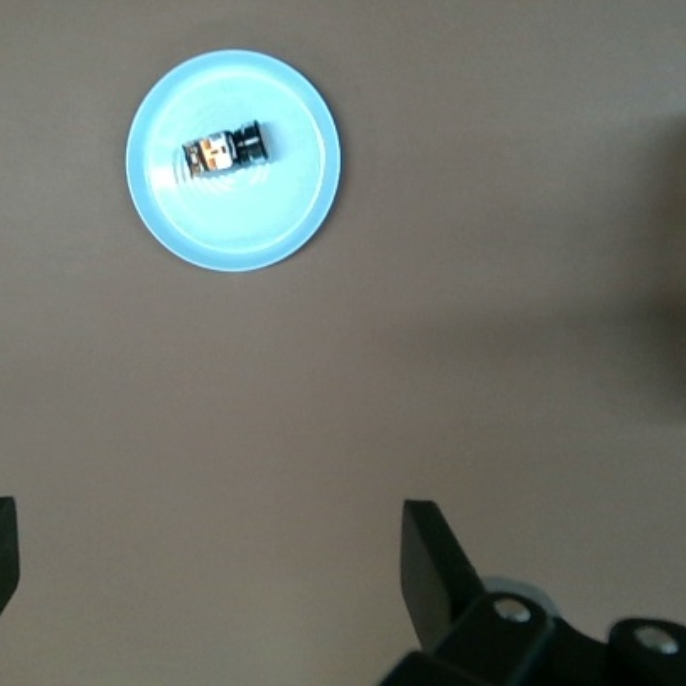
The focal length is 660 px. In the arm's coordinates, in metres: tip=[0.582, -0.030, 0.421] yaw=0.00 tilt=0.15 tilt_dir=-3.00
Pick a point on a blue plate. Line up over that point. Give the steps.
Blue plate: at (243, 218)
Spot straight below the gripper: (313, 305)
Gap right in the image ≈ -0.059 m
Gap up in the image ≈ 0.078 m
Image right, in the arm's axes = (cos(yaw), sin(yaw)) = (cos(0.00), sin(0.00)) = (1.000, 0.000)
Image up, in the arm's axes = (-sin(yaw), cos(yaw)) = (0.000, 1.000)
Move = gap right · image right + gap up · image up = -0.059 · (1.000, 0.000) + 0.078 · (0.000, 1.000) = (-0.059, 0.078) m
New position = tip + move = (0.582, -0.030) + (-0.059, 0.078) = (0.523, 0.048) m
Length of the move = √((-0.059)² + 0.078²) = 0.098 m
Lined up before the move (within 0.02 m)? 0.098 ≥ 0.02, so no
